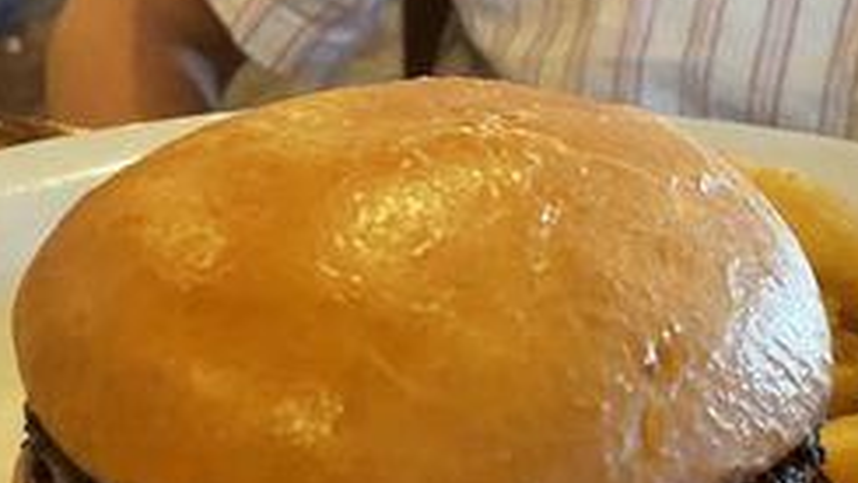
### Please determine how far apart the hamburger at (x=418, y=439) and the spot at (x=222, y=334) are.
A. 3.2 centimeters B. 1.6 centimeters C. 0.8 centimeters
A

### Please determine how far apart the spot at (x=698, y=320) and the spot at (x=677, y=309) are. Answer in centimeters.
0.4 centimeters

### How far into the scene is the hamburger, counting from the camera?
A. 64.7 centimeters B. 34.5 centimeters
B

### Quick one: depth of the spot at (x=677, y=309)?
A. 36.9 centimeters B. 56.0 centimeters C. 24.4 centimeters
A

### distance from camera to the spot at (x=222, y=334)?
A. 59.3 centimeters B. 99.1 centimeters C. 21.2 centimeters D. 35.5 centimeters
D

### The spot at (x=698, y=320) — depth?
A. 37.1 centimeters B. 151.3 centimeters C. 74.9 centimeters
A

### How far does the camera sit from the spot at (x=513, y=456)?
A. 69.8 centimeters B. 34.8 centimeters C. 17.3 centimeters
B

